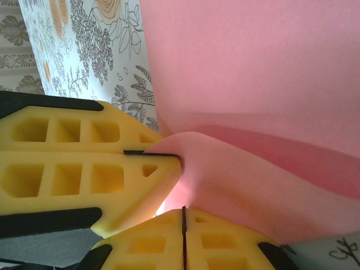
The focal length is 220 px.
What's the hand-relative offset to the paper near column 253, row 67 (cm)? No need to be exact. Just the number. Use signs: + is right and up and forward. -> +2, +6, -1
